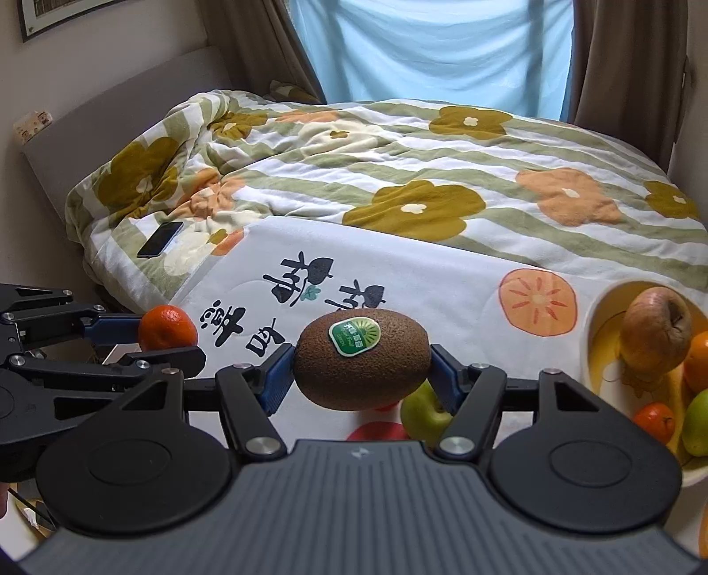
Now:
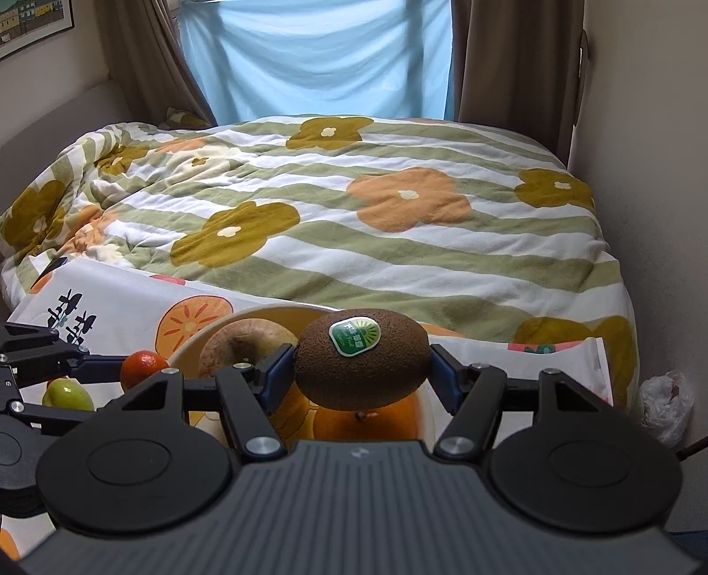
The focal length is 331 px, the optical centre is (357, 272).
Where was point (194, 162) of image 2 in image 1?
[332, 135]
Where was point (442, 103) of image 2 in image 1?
[558, 106]
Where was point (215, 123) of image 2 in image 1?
[324, 100]
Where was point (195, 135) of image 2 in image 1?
[317, 109]
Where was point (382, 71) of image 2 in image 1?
[504, 68]
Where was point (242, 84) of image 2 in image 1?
[358, 63]
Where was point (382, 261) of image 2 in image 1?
[571, 252]
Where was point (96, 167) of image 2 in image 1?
[209, 130]
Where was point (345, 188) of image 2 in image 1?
[514, 179]
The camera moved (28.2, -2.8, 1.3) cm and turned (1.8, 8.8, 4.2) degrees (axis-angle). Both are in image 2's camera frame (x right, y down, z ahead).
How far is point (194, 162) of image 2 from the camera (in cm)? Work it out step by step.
In image 1: (332, 135)
Lens distortion: too large to triangulate
Depth ≈ 95.9 cm
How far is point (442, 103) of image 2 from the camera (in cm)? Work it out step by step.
In image 1: (558, 106)
Lens distortion: too large to triangulate
Depth ≈ 127.4 cm
